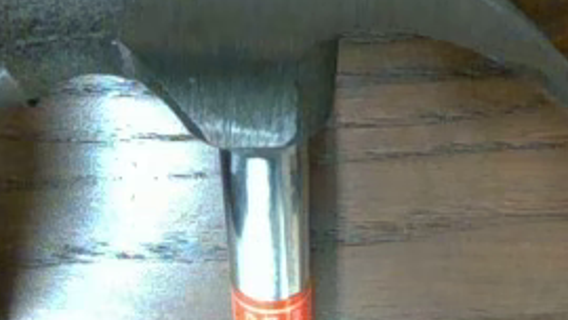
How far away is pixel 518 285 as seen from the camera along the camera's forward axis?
0.097 metres

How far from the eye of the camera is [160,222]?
9.1 centimetres

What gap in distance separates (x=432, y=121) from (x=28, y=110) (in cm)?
4.9

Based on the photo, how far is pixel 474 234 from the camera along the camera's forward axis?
92 millimetres

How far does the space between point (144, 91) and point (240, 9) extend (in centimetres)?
2.4

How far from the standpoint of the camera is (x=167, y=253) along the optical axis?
9.5 cm

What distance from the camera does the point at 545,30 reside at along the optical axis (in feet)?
0.245

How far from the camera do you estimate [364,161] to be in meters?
0.085

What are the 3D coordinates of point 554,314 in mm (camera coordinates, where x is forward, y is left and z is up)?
(100, -39, -22)

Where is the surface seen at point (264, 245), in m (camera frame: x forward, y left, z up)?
(0.077, 0.002, -0.009)

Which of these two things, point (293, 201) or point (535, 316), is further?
point (535, 316)

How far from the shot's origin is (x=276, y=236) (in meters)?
0.076

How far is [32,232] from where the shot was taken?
0.093 metres

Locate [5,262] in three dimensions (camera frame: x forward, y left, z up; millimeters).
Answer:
(96, 38, -14)

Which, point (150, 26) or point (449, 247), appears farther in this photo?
point (449, 247)

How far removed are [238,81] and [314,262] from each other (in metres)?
0.039

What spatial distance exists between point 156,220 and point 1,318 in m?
0.030

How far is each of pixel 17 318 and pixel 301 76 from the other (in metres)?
0.064

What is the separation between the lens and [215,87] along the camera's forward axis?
0.063m
